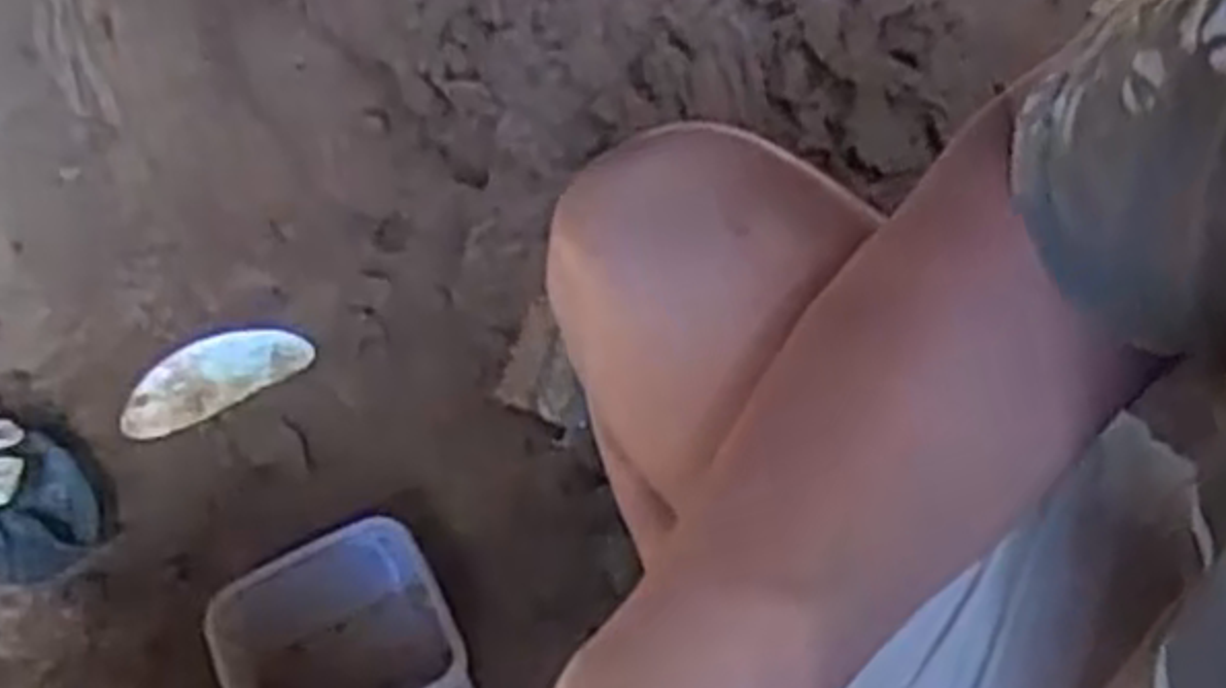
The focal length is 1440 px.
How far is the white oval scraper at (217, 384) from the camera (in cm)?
107.0
